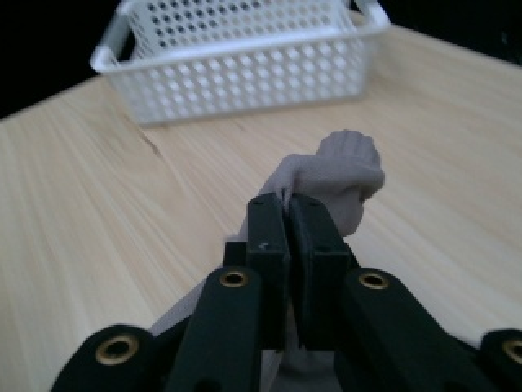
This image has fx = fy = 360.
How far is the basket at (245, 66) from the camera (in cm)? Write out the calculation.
True size ≈ 25.4 cm
Opposite edges: (90, 62), (371, 62)
Apparent size = 371 - 90 = 281 px
Distance from the camera = focal length · true size / apparent size = 360 · 25.4 / 281 = 32.5 cm
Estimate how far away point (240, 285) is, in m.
0.070
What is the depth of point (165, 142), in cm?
35.3
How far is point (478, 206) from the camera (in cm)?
25.6
